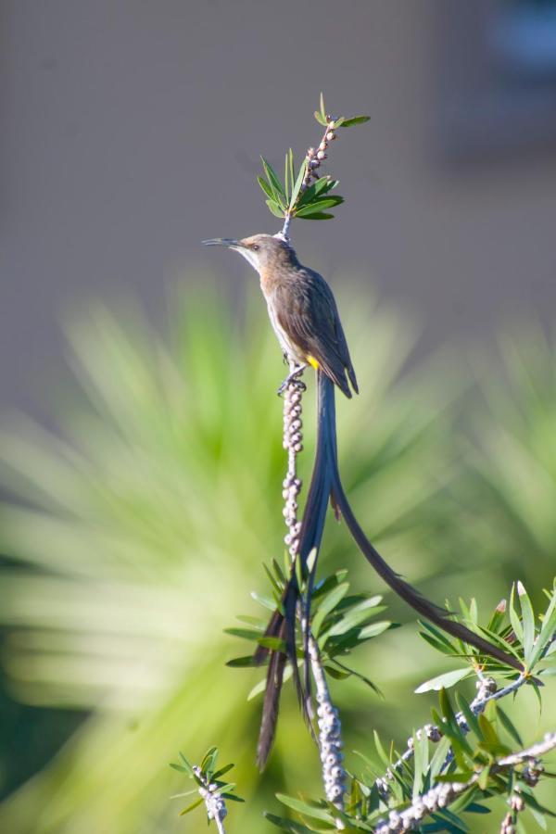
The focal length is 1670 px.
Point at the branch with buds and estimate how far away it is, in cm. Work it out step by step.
Position in the image: (307, 177)
Opposite edges: (279, 234), (340, 116)
Apparent size = sqrt((340 - 279)**2 + (234 - 116)**2) = 133 px
True size ~ 10.5 cm
Distance from the camera = focal length * true size / apparent size = 1670 * 10.5 / 133 = 131.8 cm
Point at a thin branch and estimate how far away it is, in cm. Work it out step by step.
Position in the image: (293, 543)
Opposite edges: (293, 365), (337, 825)
Apparent size = sqrt((337 - 293)**2 + (825 - 365)**2) = 462 px
True size ~ 31.8 cm
Distance from the camera = focal length * true size / apparent size = 1670 * 31.8 / 462 = 114.9 cm
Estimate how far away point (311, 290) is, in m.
1.411
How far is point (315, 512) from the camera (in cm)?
122.3
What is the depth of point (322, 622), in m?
1.185
